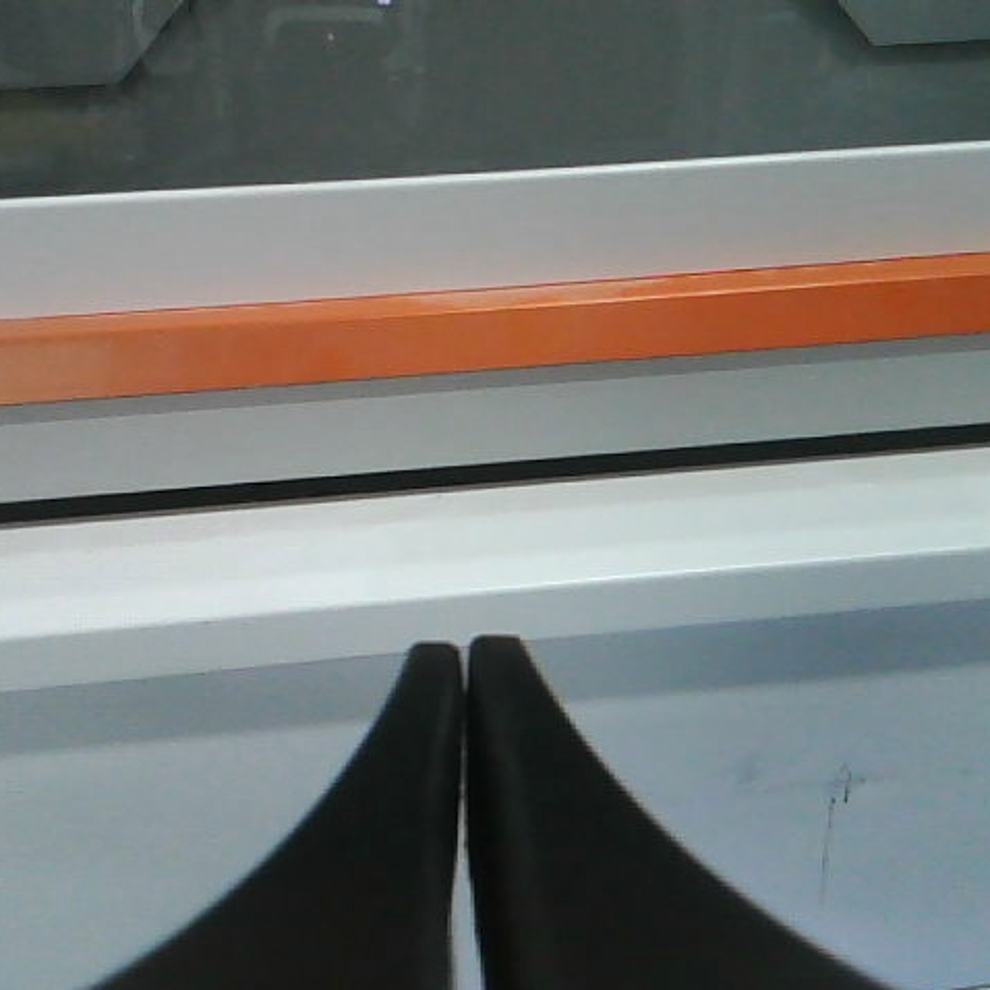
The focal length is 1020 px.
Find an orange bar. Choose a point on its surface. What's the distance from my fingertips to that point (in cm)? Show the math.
Where the fingertips would meet: at (467, 701), depth ≈ 12.0 cm
Orange bar: at (489, 332), depth ≈ 31.3 cm
Forward = object depth - fingertip depth = 31.3 - 12.0 = 19.3 cm
Right of the fingertips ≈ 0.7 cm
Down from the fingertips ≈ -6.6 cm
Distance = √(forward² + right² + down²) = √(19.3² + 0.7² + (-6.6)²) = 20.4 cm
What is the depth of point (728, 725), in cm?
34.2
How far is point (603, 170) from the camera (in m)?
0.321
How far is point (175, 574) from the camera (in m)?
0.314
